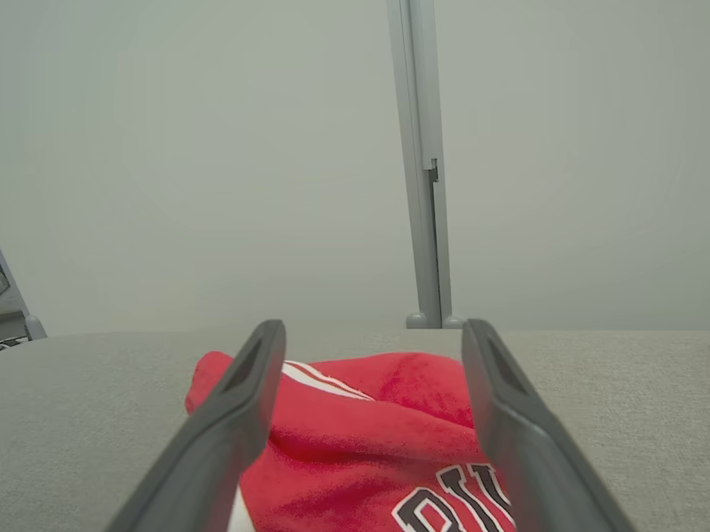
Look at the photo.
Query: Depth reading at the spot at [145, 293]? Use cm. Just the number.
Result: 94.6
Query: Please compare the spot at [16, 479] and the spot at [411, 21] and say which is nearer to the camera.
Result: spot at [16, 479]
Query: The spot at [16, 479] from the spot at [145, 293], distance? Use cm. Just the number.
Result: 68.5
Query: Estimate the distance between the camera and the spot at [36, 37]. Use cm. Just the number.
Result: 80.7
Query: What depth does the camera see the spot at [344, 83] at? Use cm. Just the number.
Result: 68.2
